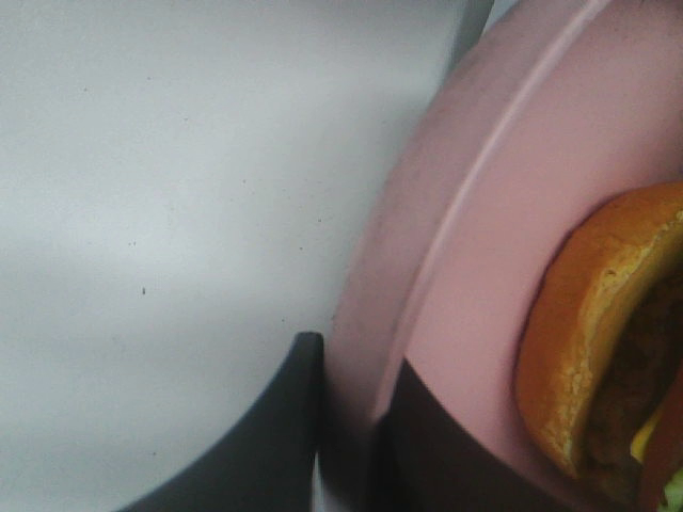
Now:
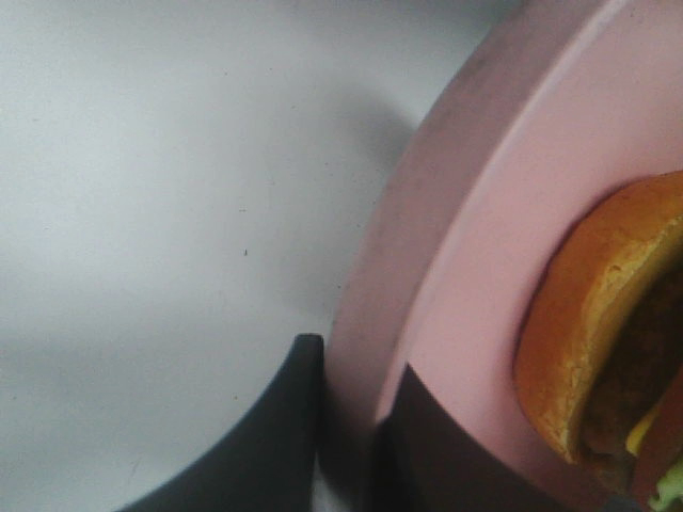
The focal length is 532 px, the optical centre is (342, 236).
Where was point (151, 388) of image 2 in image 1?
[27, 456]
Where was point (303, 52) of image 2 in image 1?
[186, 55]
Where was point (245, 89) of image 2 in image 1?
[108, 105]
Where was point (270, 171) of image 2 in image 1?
[157, 197]
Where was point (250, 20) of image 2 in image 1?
[104, 25]
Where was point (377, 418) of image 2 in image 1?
moved
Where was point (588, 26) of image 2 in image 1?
moved
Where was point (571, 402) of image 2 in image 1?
moved
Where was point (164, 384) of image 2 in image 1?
[45, 450]
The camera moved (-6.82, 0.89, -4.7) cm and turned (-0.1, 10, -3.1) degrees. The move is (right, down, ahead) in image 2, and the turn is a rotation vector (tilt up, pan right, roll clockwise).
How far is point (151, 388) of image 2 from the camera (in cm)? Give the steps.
Same point in image 1: (27, 456)
Lens distortion: small
Corrected for the turn = (27, 456) rotated by (0.1, -10, 3.1) degrees = (-128, 462)
Shift in x = -128 - 151 = -279 px
Pixels from centre = -128 - 342 = -470 px
Depth = (focal length * move right - pixels from centre * move ahead) / shift = (532 * (-6.82) - (-470) * (-4.7)) / (-279) = (-3628.24 - 2209) / (-279) = -5837.24 / (-279) = 20.9 cm
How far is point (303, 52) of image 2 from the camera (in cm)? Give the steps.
Same point in image 1: (186, 55)
Lens distortion: small
Corrected for the turn = (186, 55) rotated by (0.1, -10, 3.1) degrees = (90, 30)
Shift in x = 90 - 303 = -213 px
Pixels from centre = 90 - 342 = -252 px
Depth = (focal length * move right - pixels from centre * move ahead) / shift = (532 * (-6.82) - (-252) * (-4.7)) / (-213) = (-3628.24 - 1184.4) / (-213) = -4812.64 / (-213) = 22.6 cm
